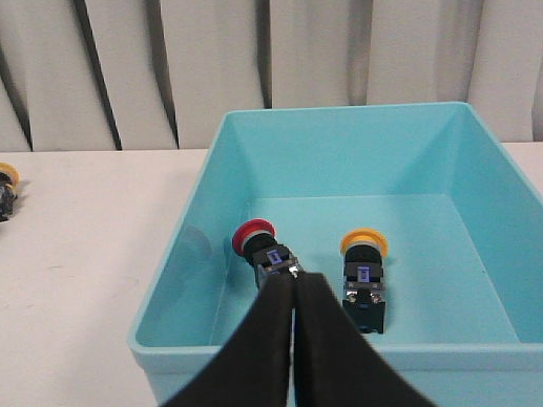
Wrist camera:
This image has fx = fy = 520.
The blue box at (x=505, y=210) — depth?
Maybe 15.1 inches.
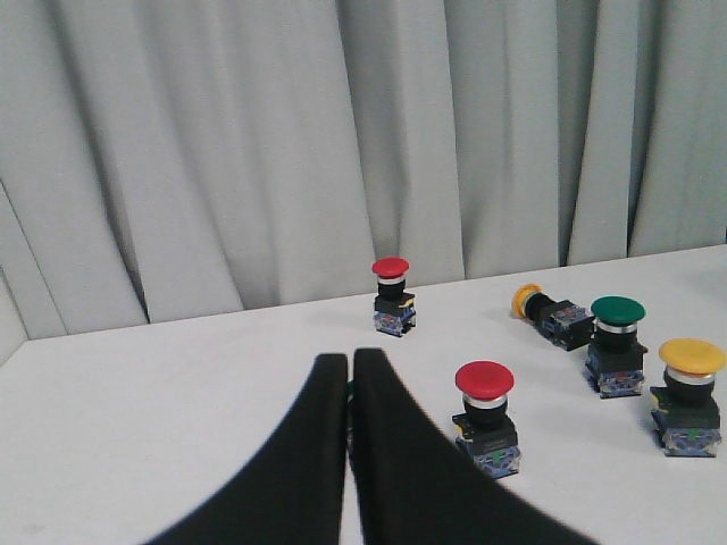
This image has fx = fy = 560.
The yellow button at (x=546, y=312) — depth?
Maybe 21.2 inches.
